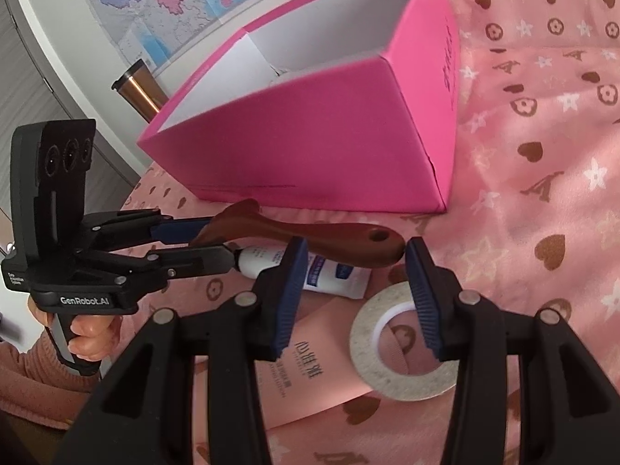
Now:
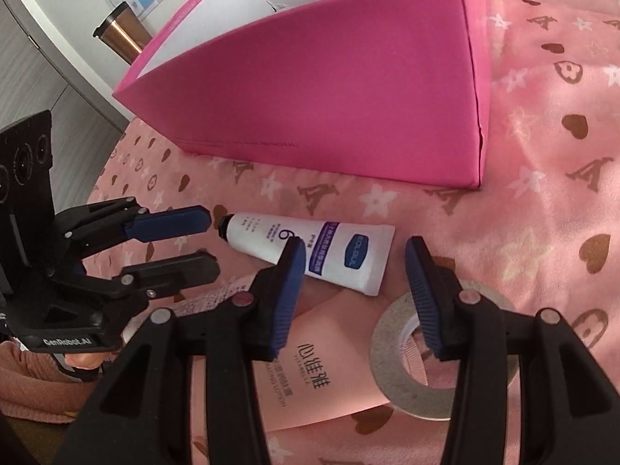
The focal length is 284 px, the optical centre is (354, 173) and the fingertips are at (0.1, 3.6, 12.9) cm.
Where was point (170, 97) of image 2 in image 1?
[186, 150]
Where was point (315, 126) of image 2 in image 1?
[308, 168]
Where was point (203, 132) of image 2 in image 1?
[216, 179]
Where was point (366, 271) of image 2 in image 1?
[353, 280]
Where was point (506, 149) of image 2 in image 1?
[468, 178]
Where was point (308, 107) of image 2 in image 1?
[302, 152]
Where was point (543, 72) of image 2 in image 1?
[501, 111]
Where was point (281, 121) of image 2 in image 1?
[282, 165]
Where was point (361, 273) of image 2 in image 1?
[349, 282]
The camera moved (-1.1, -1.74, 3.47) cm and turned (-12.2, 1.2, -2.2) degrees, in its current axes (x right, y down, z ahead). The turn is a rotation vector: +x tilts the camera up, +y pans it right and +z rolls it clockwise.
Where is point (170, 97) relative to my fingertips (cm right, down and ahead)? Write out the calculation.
In image 1: (186, 150)
Lens distortion: too large to triangulate
Estimated depth ≈ 14.5 cm
Right of the camera ≈ -11.4 cm
Down from the camera ≈ -4.7 cm
From the fingertips = (right, down, depth) - fingertips = (-11.4, -4.7, 14.5) - (0.1, 3.6, 12.9) = (-11.5, -8.3, 1.6) cm
Between the fingers? no
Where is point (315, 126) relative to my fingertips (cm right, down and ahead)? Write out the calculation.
In image 1: (308, 168)
Lens distortion: small
With the camera's turn undone = (308, 168) rotated by (12.2, -1.2, 2.2) degrees = (302, 104)
Shift in y = 104 - 126 = -22 px
Pixels from centre = 104 - 173 = -69 px
Depth = (focal length * move down - pixels from centre * move ahead) / shift = (284 * (-1.74) - (-69) * 3.47) / (-22) = (-494.16 - (-239.43)) / (-22) = -254.73 / (-22) = 11.6 cm
Right of the camera = (x - centre x) * depth / focal length = (315 - 354) * 11.6 / 284 = -1.6 cm
Down from the camera = (y - centre y) * depth / focal length = (126 - 173) * 11.6 / 284 = -1.9 cm
From the fingertips = (right, down, depth) - fingertips = (-1.6, -1.9, 11.6) - (0.1, 3.6, 12.9) = (-1.7, -5.5, -1.3) cm
Between the fingers? no
